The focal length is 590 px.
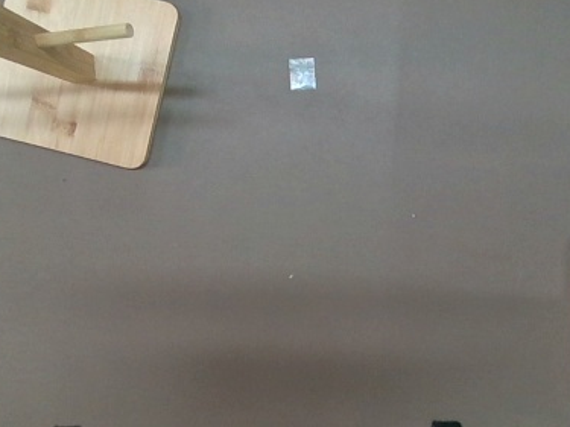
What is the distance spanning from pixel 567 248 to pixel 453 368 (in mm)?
163

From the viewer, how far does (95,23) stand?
55.1 cm

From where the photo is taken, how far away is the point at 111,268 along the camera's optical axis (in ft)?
1.90

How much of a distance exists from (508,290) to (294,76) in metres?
0.30

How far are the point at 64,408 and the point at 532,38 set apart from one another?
0.58 metres

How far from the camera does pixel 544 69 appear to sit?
0.56 meters

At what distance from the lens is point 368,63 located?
1.836 ft

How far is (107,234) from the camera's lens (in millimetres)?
576

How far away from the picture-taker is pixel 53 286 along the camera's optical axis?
0.58 meters

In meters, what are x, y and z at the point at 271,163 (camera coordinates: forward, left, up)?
(0.568, 0.013, 0.048)

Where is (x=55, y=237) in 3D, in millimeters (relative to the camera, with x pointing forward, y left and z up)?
(577, 223, -24)

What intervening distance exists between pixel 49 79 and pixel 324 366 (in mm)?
381

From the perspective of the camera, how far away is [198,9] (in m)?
0.56

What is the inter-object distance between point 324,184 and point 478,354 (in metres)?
0.23

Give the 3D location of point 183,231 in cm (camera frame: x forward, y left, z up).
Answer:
(57.5, 9.9, -1.8)

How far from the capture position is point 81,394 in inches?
23.18

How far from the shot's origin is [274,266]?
1.890 ft

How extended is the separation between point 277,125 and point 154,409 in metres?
0.31
